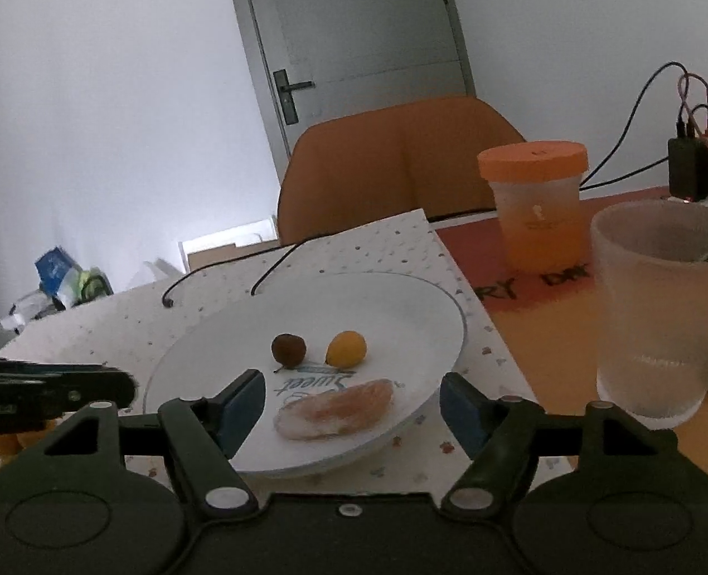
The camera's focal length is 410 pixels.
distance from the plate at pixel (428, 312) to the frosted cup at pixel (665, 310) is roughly 157 millimeters
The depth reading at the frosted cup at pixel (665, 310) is 133 millimeters.
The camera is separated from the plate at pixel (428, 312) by 270 millimeters.
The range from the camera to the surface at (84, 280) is 1661 millimeters.
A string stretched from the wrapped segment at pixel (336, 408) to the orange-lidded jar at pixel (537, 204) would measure 232 millimeters.
